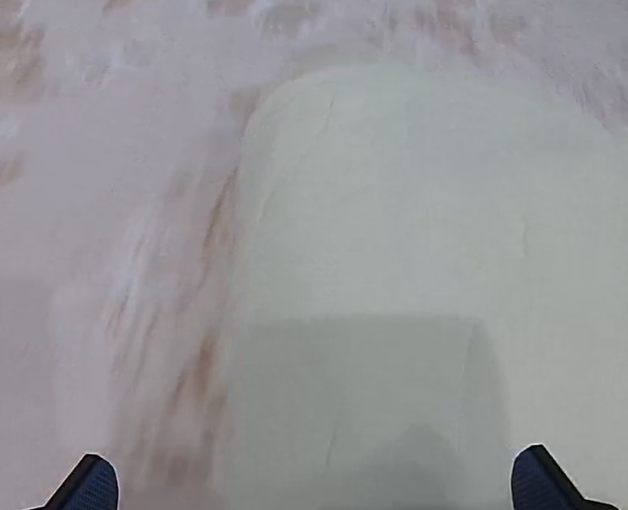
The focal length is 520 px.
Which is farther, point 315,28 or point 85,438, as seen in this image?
point 315,28

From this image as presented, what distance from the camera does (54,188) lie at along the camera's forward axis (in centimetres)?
28.0

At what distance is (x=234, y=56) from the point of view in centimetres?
38.9

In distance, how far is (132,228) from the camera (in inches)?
10.86

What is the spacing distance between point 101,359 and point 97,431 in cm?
3.6

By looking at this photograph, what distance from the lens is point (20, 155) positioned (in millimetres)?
289

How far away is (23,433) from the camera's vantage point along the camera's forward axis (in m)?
0.197

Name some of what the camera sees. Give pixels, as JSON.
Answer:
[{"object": "cream garment", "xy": [479, 281]}]

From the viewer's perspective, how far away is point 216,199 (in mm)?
301

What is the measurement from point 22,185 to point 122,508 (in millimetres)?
198

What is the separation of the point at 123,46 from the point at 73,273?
0.215m

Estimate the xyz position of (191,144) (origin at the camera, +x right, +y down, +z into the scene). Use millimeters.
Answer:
(-79, -72, 324)

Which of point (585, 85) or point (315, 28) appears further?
point (585, 85)

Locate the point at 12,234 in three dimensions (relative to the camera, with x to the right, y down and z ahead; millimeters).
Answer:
(-169, -15, 256)

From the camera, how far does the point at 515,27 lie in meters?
0.547

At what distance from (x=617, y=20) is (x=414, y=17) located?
0.496 meters

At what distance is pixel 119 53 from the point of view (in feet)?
1.200

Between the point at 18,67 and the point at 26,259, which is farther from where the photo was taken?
the point at 18,67
